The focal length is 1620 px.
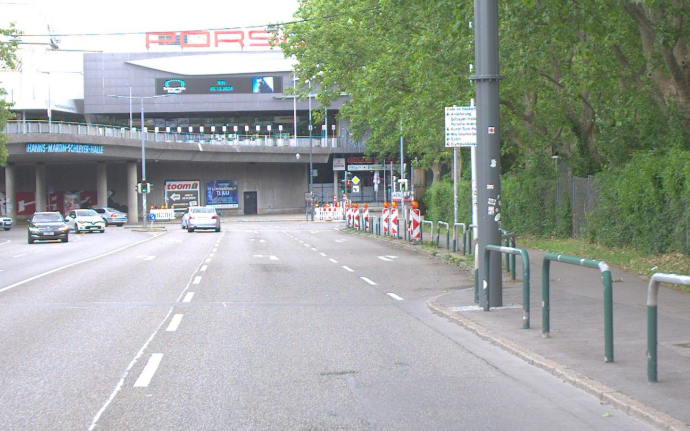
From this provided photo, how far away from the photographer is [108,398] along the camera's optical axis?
12.8 meters

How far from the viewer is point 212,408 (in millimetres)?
12218

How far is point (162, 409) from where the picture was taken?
12.2 metres

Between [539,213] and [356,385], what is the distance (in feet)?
146

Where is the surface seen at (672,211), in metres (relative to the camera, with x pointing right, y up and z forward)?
(7.18, 0.08, 35.49)

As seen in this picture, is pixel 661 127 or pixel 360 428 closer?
pixel 360 428

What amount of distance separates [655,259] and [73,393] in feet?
78.4

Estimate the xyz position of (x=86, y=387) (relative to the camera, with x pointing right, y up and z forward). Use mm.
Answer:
(-2179, -1443, 13608)

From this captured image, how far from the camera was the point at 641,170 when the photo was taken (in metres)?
39.5

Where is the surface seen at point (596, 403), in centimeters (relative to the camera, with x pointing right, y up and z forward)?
(196, -146, 1262)

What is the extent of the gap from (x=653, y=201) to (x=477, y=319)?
58.3 feet

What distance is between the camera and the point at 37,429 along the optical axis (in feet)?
36.3

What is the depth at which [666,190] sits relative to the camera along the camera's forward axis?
35.3 meters

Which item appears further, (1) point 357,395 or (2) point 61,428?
(1) point 357,395

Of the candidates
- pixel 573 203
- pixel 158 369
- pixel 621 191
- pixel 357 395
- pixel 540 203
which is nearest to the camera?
pixel 357 395

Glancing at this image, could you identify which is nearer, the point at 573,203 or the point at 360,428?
the point at 360,428

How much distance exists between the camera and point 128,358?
1614 cm

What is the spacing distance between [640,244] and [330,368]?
27.4m

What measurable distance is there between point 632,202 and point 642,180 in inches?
173

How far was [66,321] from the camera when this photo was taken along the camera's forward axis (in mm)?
21153

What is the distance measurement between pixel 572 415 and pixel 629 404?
0.43 metres

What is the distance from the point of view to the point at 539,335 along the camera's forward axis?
18239mm

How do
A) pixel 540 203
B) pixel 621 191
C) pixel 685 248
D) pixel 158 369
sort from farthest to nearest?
pixel 540 203 > pixel 621 191 > pixel 685 248 > pixel 158 369
